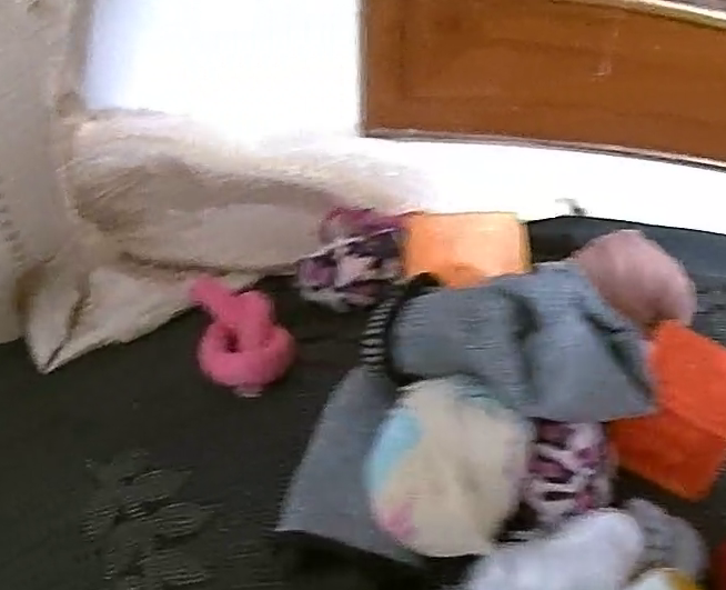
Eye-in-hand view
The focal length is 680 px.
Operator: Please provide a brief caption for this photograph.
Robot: Colourful soft items on a dark surface
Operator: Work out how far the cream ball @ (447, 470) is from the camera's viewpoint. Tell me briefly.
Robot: About 22.4 centimeters.
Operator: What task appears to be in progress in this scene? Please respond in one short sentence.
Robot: A pile of assorted soft items appears to be being sorted or tidied.
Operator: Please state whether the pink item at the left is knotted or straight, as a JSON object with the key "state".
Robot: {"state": "knotted"}
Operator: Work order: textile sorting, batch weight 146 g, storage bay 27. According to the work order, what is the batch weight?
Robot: 146 g
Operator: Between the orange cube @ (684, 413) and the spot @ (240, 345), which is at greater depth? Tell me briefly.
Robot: The spot @ (240, 345) sits farther back.
